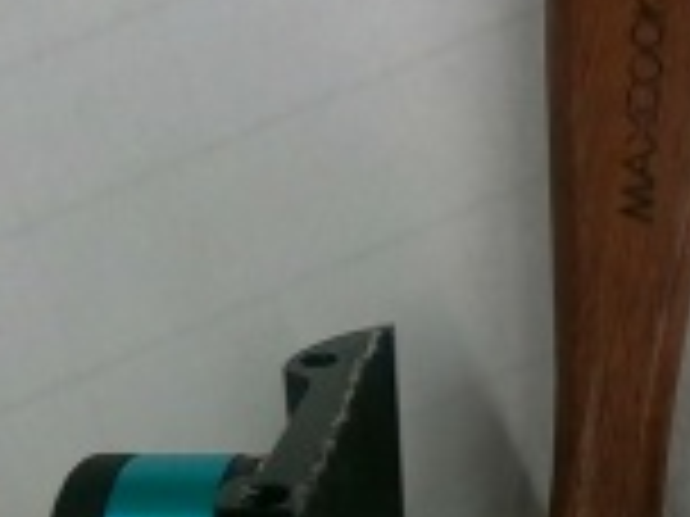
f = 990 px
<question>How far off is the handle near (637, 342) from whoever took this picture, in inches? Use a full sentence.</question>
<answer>Looking through the camera, the handle near (637, 342) is about 4.0 inches away.</answer>
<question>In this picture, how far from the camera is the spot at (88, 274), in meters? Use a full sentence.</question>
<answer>The camera is separated from the spot at (88, 274) by 0.125 meters.</answer>
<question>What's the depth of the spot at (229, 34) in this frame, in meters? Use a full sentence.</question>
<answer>From where the picture was taken, the spot at (229, 34) is about 0.128 meters away.</answer>
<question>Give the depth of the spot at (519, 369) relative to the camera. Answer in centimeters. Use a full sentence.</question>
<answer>The spot at (519, 369) sits 11.2 centimeters from the camera.</answer>
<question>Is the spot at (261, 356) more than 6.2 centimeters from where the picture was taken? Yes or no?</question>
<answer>yes</answer>
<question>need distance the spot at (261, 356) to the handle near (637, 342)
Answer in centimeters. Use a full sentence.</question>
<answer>The distance separating the spot at (261, 356) and the handle near (637, 342) is roughly 4.4 centimeters.</answer>
